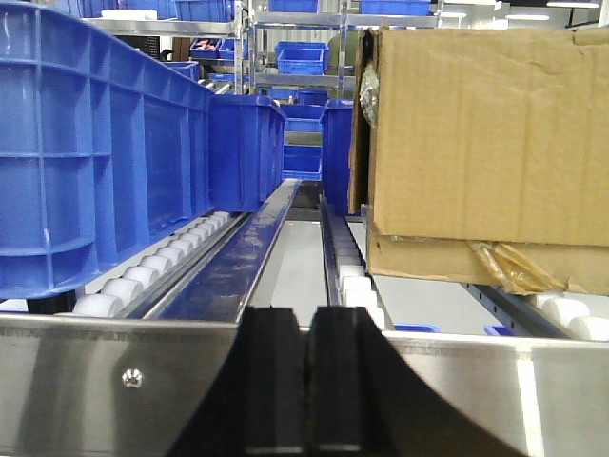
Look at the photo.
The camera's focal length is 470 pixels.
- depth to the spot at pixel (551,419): 7.7 inches
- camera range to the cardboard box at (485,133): 13.4 inches
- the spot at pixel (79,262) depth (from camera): 11.7 inches
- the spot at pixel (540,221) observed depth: 13.4 inches
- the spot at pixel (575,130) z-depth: 13.1 inches
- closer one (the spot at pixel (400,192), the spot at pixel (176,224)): the spot at pixel (400,192)
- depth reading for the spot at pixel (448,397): 7.3 inches
